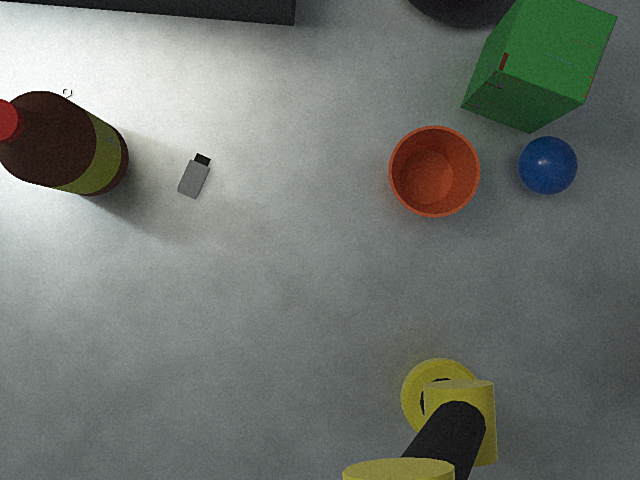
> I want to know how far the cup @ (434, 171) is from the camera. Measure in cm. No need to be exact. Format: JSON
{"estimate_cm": 103}
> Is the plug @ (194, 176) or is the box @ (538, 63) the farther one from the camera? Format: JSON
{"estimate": "plug"}
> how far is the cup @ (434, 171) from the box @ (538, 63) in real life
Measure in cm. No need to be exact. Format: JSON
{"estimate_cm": 23}
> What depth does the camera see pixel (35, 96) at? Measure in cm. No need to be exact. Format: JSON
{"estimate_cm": 84}
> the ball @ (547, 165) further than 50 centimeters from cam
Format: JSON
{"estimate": true}
